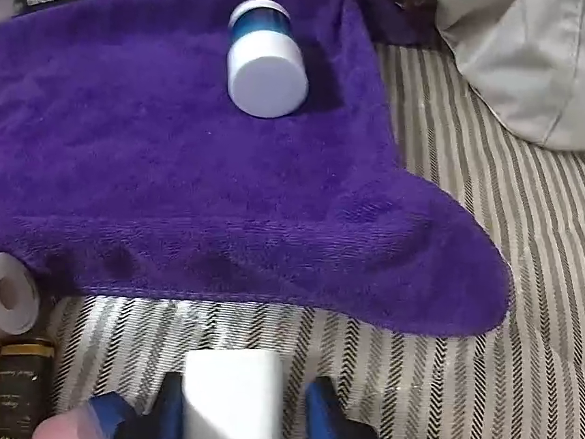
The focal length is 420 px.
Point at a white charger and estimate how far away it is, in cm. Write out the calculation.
Location: (233, 389)
Edge pixels: (185, 402), (281, 402)
Size in pixels = 281 - 185 = 96 px
Physical size ≈ 2.5 cm
Depth = focal length × physical size / size in pixels = 420 × 2.5 / 96 = 10.9 cm
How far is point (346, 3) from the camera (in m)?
0.20
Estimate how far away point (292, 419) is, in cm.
12.4
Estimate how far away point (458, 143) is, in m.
0.18
